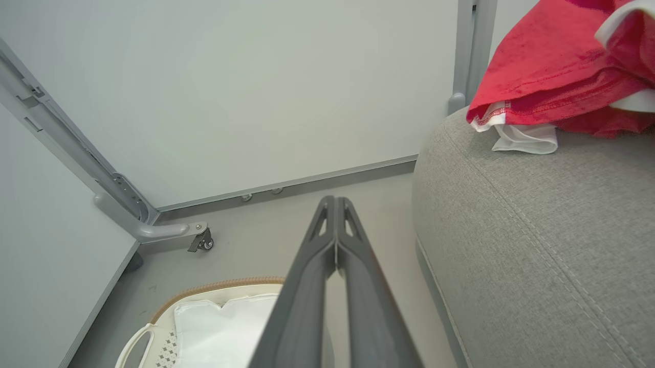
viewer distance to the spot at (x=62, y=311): 50 centimetres
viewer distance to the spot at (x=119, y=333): 60 centimetres
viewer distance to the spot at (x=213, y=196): 81 centimetres
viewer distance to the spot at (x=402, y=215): 67 centimetres
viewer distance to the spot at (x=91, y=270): 58 centimetres
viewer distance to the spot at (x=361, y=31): 53 centimetres
